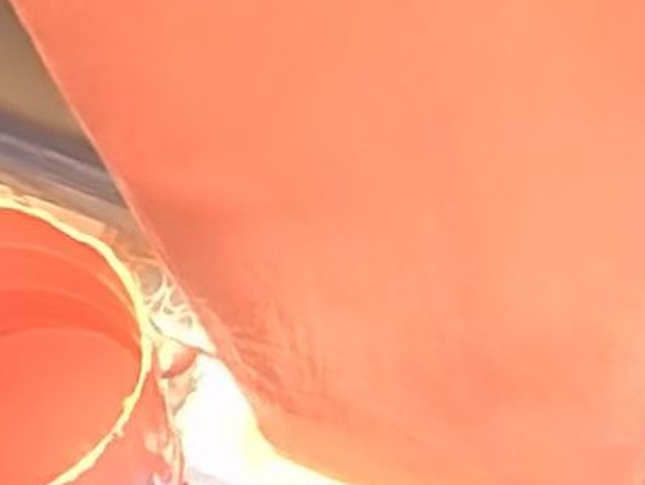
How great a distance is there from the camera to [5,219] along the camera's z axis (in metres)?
0.306

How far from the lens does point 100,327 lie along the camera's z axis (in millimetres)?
377

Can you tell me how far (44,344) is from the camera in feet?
1.239

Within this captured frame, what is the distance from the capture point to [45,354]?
378 mm

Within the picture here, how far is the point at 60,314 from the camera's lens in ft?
1.236

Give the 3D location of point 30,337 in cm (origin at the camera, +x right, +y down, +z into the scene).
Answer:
(-9.4, 3.1, 37.7)

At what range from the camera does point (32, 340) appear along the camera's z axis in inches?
14.83

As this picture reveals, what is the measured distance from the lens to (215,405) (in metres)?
0.599

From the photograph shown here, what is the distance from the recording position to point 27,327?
0.376 metres

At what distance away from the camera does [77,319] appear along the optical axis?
0.377 meters

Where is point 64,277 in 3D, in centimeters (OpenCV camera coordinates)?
(-7.7, 1.0, 34.7)
